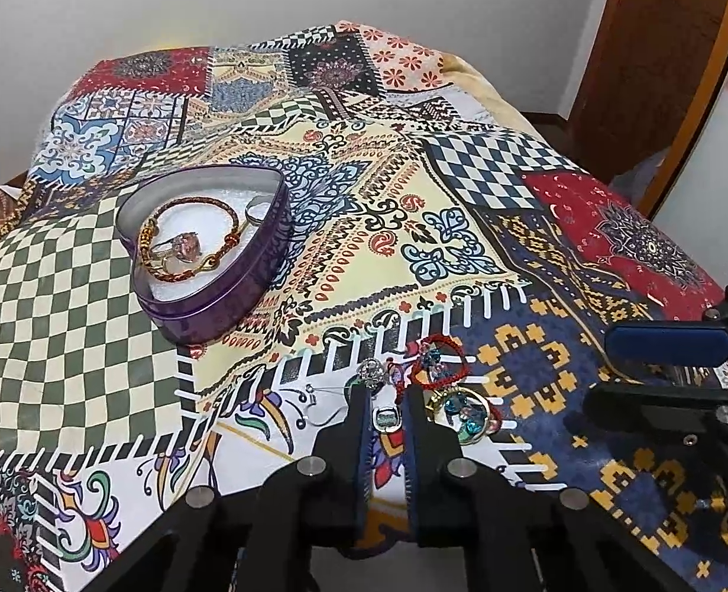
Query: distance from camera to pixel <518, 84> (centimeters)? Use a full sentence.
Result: The image puts pixel <518, 84> at a depth of 160.2 centimeters.
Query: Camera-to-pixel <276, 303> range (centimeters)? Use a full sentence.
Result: The estimated depth of pixel <276, 303> from the camera is 16.3 centimeters.
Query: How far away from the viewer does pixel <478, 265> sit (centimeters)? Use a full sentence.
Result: Pixel <478, 265> lies at roughly 17.5 centimeters from the camera.
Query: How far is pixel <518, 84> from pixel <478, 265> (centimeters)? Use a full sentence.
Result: The segment joining pixel <518, 84> and pixel <478, 265> has a length of 197.7 centimeters.
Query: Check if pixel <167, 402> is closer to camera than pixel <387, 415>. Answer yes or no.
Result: No.
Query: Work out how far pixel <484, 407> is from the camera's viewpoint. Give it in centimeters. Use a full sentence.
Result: The camera sees pixel <484, 407> at a depth of 11.9 centimeters.
